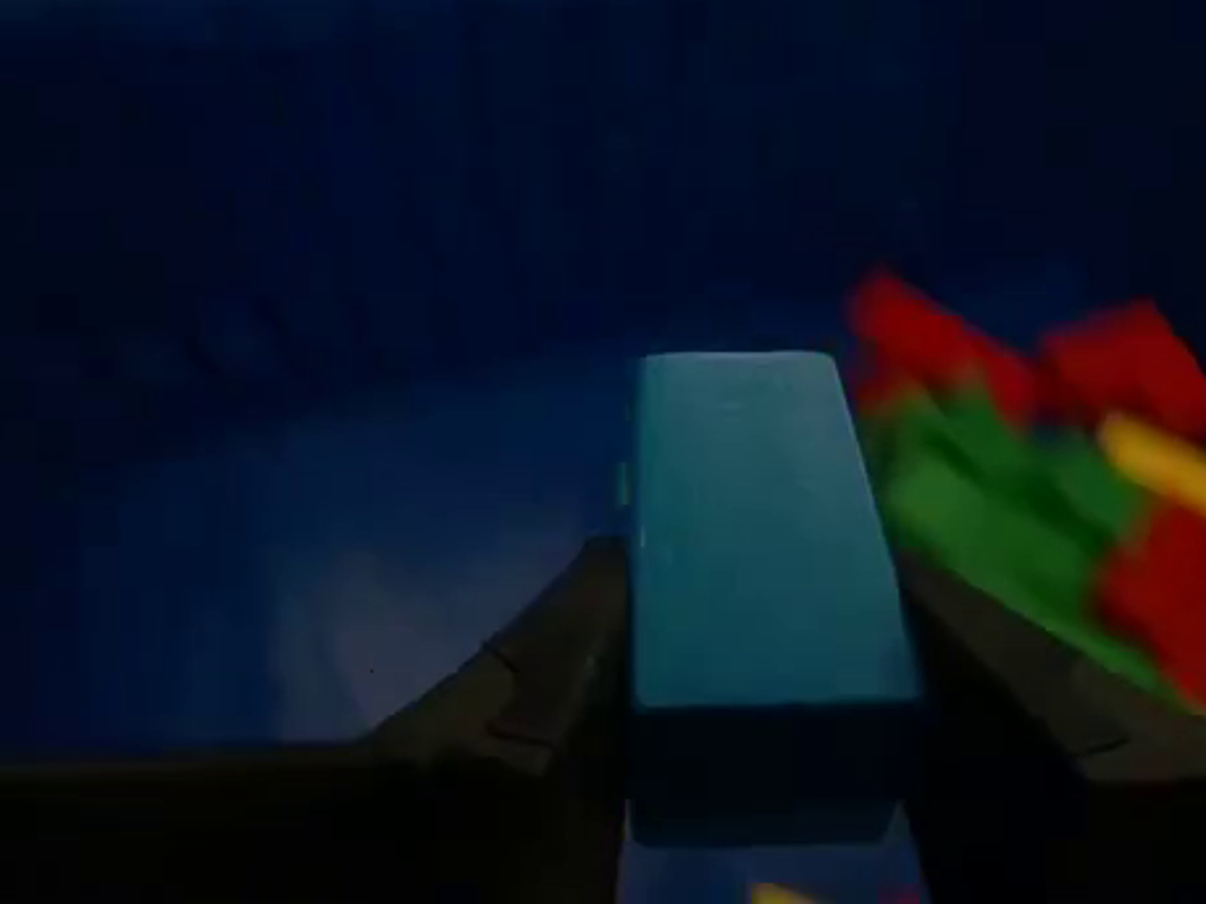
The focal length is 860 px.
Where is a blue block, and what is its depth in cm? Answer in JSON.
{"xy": [776, 671], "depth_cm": 8.6}
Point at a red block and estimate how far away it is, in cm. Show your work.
Location: (1120, 366)
Endpoints: (1057, 409), (1196, 363)
Span in pixels = √((1196 - 1057)² + (409 - 363)²) = 146 px
True span ≈ 6.6 cm
Depth = focal length · true span / span in pixels = 860 · 6.6 / 146 = 38.9 cm
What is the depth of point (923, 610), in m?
0.09
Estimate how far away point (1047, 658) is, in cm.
7.3
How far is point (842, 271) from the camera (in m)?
0.40
